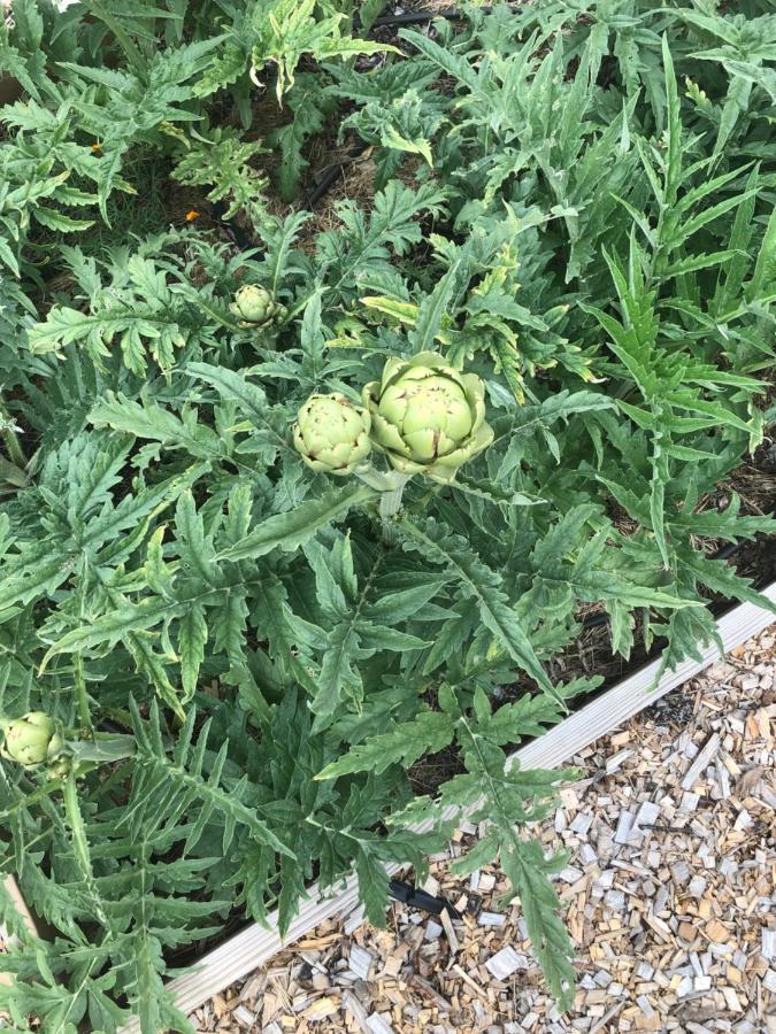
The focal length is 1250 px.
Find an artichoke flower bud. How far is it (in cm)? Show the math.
Position in the image: (428, 416)
Edge pixels: (383, 371), (469, 458)
Size in pixels = √((469 - 383)² + (458 - 371)²) = 122 px
Physical size ≈ 9.0 cm
Depth = focal length · physical size / size in pixels = 1250 · 9.0 / 122 = 92.2 cm
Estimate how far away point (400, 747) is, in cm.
112.1
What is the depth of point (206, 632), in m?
1.090
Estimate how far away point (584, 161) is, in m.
1.230
